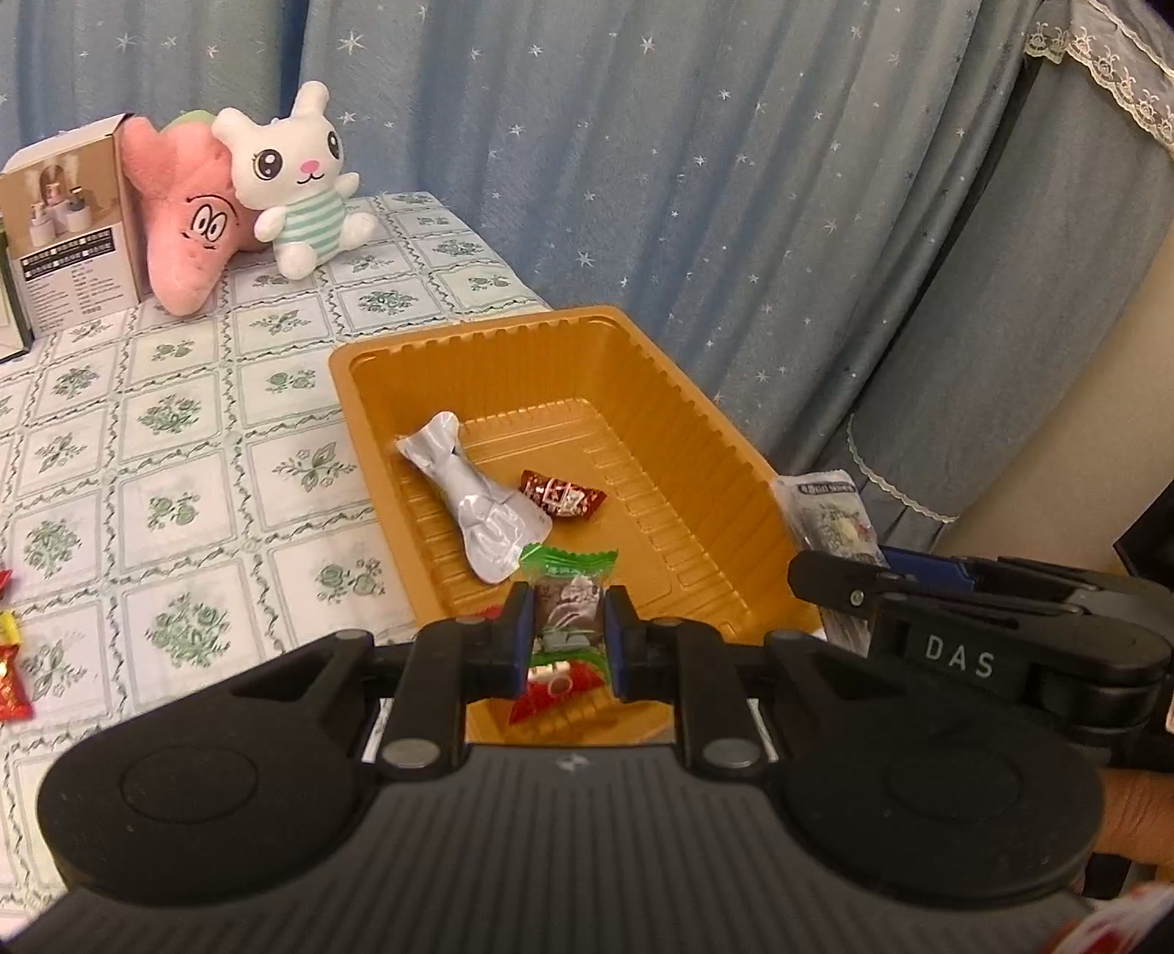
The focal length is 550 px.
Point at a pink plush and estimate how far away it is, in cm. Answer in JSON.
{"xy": [188, 235], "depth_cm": 38.1}
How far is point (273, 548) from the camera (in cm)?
27.8
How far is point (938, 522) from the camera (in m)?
1.062
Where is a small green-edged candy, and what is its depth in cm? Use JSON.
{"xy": [569, 588], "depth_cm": 14.5}
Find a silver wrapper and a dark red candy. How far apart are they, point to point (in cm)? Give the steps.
Silver wrapper: pixel (478, 507), depth ≈ 30.4 cm
Dark red candy: pixel (562, 496), depth ≈ 32.6 cm
Difference in the image plane ≈ 4.7 cm
Depth difference = 32.6 − 30.4 = 2.2 cm
Straight-line distance = √(difference in the image plane² + depth difference²) = √(4.7² + 2.2²) = 5.2 cm
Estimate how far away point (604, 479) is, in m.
0.369
